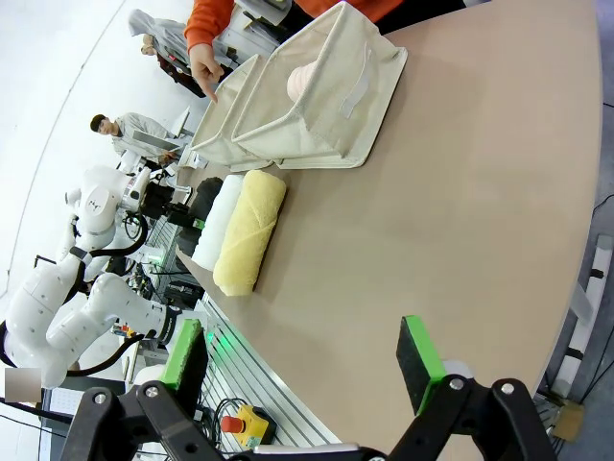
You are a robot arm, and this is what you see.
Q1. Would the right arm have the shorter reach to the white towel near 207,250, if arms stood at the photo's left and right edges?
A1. no

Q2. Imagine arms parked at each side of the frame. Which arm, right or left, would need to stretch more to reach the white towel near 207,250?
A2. right

